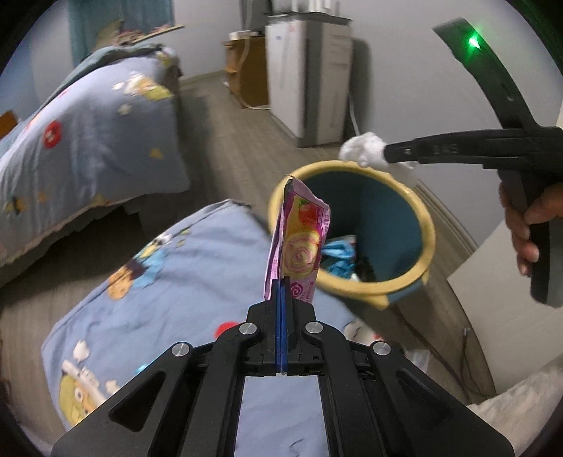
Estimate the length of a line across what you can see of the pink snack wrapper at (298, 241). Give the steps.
True size ≈ 3.2 cm
Opposite edges: (272, 236), (321, 247)
Size in the image = √((321 - 272)² + (247 - 236)²) = 50 px
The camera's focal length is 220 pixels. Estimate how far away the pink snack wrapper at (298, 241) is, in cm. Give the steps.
Distance from the camera = focal length × true size / size in the image = 220 × 3.2 / 50 = 14.1 cm
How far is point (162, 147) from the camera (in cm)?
41.4
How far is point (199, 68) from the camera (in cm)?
208.7
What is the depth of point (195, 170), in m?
0.823
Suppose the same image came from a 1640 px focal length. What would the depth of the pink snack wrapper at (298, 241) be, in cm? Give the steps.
Distance from the camera = focal length × true size / size in the image = 1640 × 3.2 / 50 = 105.0 cm
